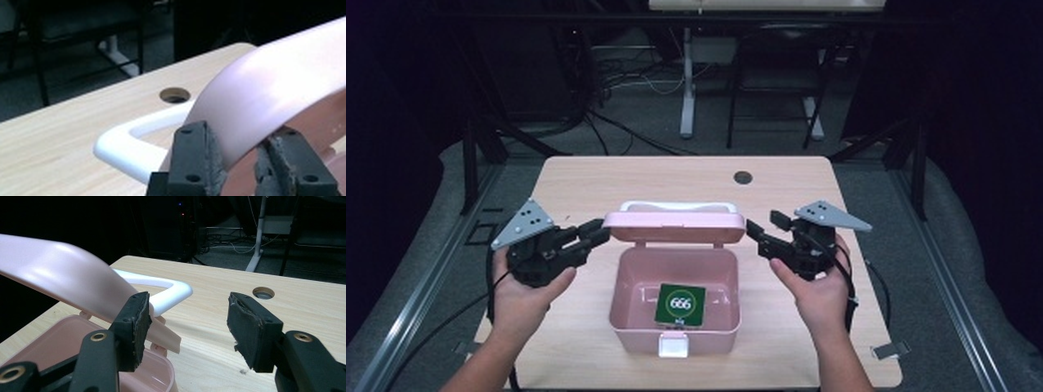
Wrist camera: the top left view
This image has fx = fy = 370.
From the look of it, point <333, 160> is 297 millimeters from the camera.
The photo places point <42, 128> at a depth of 531 millimeters.
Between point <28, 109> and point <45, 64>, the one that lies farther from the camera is point <45, 64>.
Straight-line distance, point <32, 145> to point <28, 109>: 1222 millimeters.
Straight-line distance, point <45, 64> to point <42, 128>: 1518 millimeters.
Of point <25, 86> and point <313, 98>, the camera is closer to point <313, 98>.
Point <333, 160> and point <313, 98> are 230 millimeters apart.
